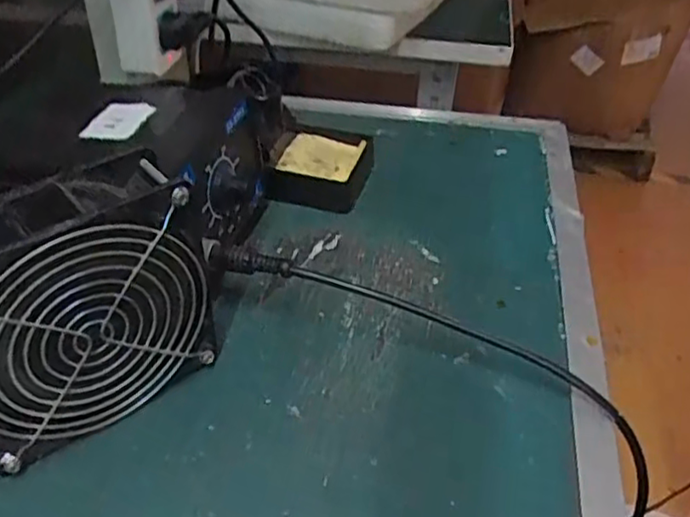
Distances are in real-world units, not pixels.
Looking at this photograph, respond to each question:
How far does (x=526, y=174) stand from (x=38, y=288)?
363 millimetres

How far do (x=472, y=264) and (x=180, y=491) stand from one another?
228 mm

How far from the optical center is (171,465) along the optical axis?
0.306 m

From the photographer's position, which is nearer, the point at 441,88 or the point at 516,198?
the point at 516,198

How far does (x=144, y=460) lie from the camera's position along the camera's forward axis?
0.308 meters

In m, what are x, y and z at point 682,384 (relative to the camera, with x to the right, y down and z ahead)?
(0.692, 0.259, 1.378)

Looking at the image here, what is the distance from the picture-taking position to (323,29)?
0.665 meters

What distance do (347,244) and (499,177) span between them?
0.139 metres

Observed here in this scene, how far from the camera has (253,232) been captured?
0.435 m

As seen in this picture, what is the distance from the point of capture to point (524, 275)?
0.416m

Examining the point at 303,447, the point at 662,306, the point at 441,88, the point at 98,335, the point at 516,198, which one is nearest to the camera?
the point at 98,335

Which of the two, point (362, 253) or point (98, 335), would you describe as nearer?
point (98, 335)

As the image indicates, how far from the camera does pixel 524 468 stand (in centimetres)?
31.5

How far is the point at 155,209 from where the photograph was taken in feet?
0.901

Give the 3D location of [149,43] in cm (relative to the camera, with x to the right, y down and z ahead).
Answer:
(-15.7, -17.2, 51.5)

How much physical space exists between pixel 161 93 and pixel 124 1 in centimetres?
7.5

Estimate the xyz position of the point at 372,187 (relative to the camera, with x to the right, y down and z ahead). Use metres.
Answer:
(0.020, -0.052, 0.474)

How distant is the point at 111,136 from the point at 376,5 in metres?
0.365

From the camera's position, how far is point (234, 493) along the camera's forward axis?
297 millimetres

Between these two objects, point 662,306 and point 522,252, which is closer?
point 522,252

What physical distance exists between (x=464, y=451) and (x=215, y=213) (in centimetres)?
19.4

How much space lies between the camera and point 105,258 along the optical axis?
266mm

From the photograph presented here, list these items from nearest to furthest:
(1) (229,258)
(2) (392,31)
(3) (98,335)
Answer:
(3) (98,335) < (1) (229,258) < (2) (392,31)
